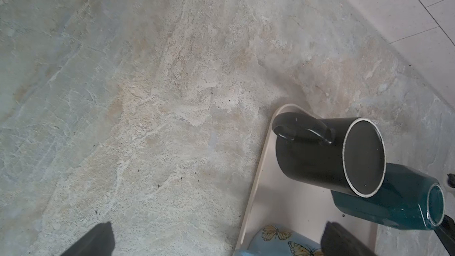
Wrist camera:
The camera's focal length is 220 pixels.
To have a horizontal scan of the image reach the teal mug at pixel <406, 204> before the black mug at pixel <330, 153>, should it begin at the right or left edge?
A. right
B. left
A
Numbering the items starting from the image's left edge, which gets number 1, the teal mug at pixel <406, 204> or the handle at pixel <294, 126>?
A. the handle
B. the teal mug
A
